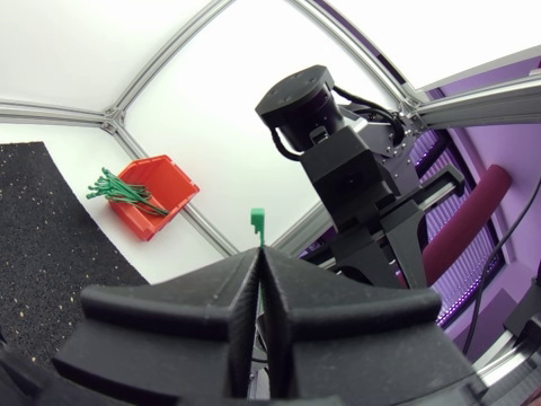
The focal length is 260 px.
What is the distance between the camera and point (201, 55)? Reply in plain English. Roughly 70.5 cm from the viewpoint.
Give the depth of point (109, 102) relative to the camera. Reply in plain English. Around 68.0 cm.
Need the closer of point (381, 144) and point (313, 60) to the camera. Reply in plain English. Point (381, 144).
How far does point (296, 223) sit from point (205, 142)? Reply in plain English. They're about 38.3 cm apart.
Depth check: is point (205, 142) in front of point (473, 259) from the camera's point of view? Yes
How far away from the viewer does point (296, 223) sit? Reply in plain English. It's 79.4 cm away.
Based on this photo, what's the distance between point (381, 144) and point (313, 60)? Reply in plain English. Around 60.7 cm, point to point.
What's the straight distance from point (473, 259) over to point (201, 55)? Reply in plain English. approx 360.1 cm
